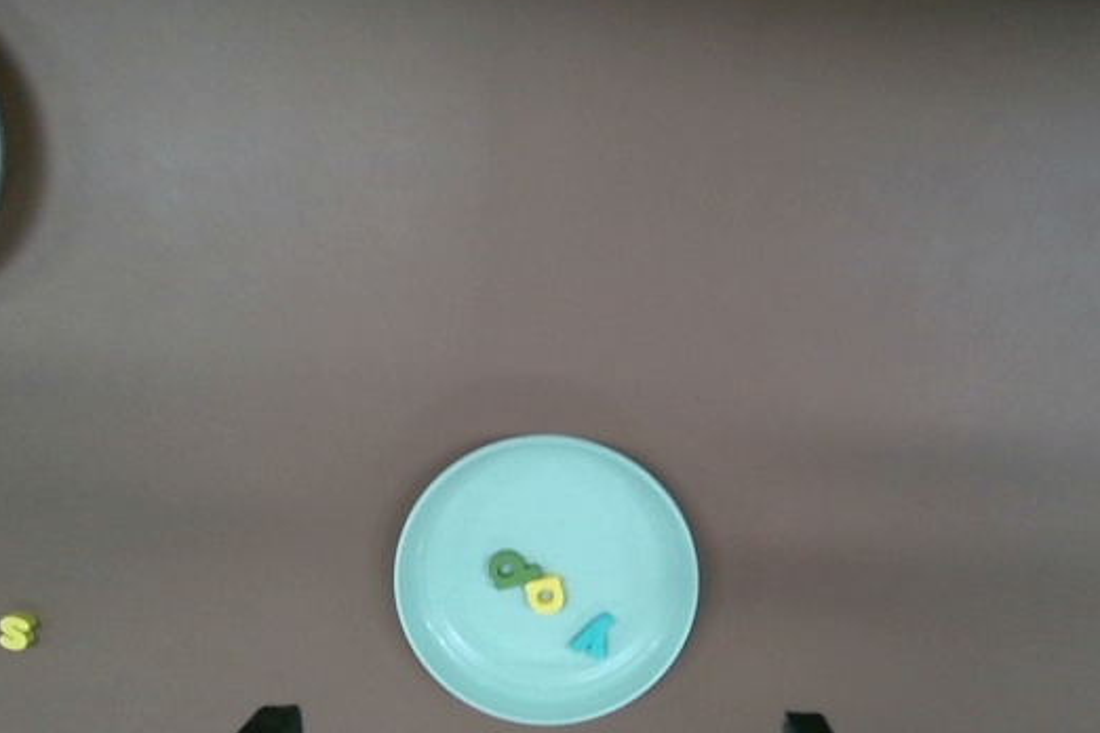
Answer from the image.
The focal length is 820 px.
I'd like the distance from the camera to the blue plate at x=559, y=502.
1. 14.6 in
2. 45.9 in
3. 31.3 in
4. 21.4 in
4
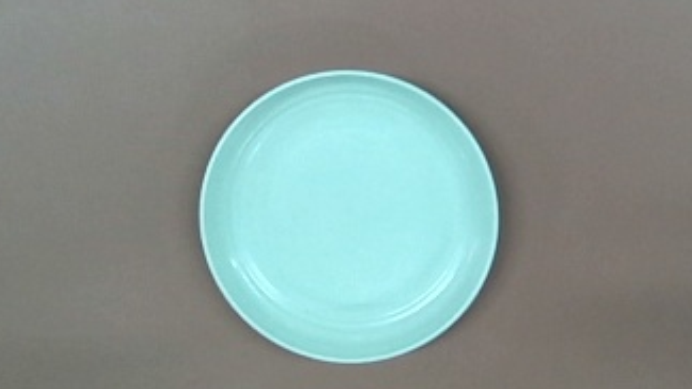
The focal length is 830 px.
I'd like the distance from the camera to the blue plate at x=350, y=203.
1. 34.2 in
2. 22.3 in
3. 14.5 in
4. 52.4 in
2
